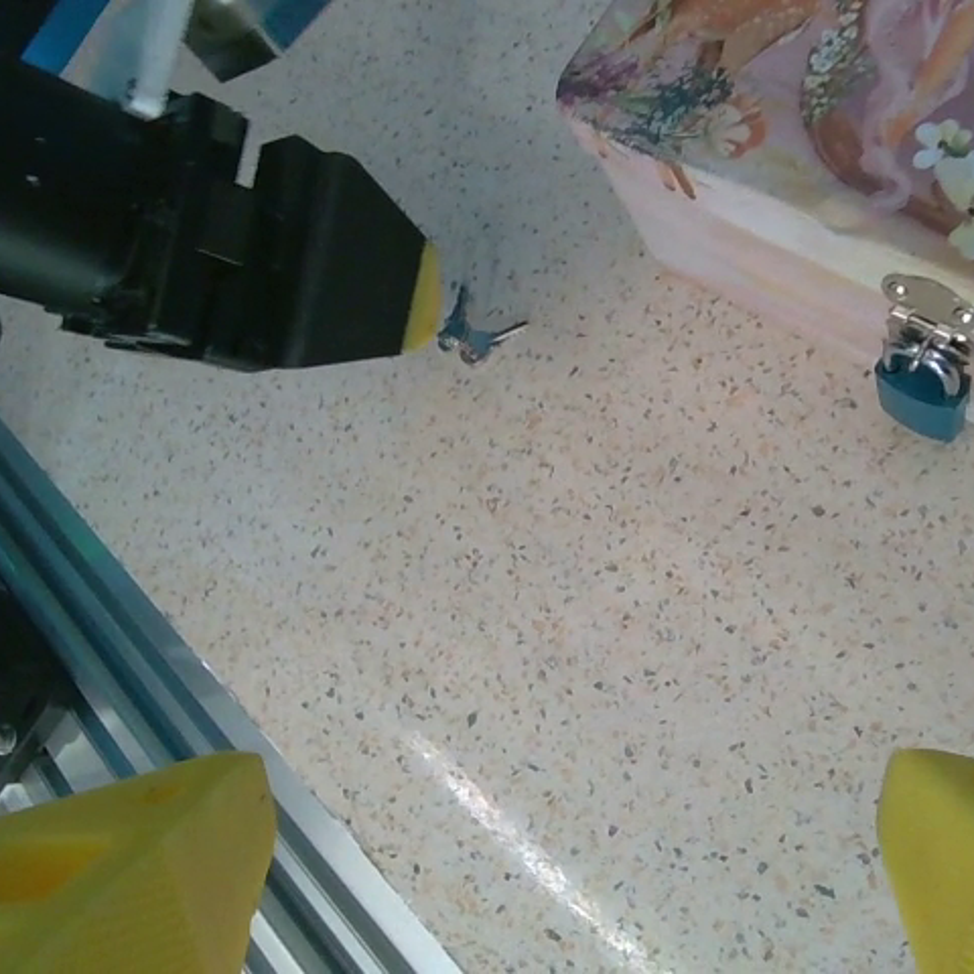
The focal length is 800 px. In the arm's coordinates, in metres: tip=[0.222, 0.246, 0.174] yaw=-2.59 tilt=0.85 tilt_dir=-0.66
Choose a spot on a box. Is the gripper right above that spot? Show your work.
Box: pixel (798, 151)
Where the gripper would land: (778, 768)
Gap right in the image ≈ 0.032 m
Gap up in the image ≈ 0.142 m
Image right, in the arm's axes = (cos(yaw), sin(yaw)) = (cos(-2.59), sin(-2.59)) = (-0.852, -0.524)
Image up, in the arm's axes = (-sin(yaw), cos(yaw)) = (0.524, -0.852)
Move = gap right × image right + gap up × image up = 0.032 × (-0.852, -0.524) + 0.142 × (0.524, -0.852) = (0.047, -0.138) m
New position = tip + move = (0.222, 0.246) + (0.047, -0.138) = (0.269, 0.108) m
Length of the move = √(0.047² + (-0.138)²) = 0.146 m
Lined up (within 0.02 m)? 0.146 ≥ 0.02, so no
